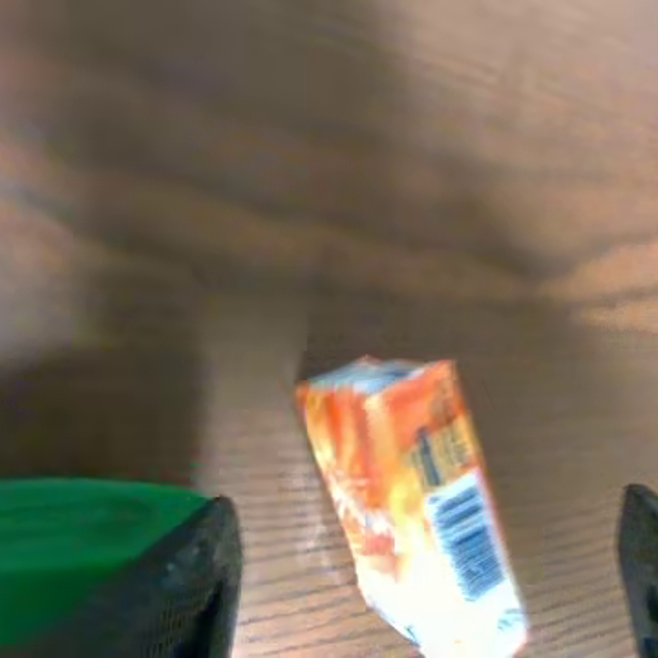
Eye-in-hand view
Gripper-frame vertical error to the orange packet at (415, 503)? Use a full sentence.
The up/down offset of the orange packet at (415, 503) from the tool axis, in the end effector's frame, is 0.8 in down.
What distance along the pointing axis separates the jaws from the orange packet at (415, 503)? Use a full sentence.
Only counting the approach direction, the orange packet at (415, 503) is forward of the fingertip plane by 1.3 in.
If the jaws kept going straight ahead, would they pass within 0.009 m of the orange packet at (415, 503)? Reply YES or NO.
NO
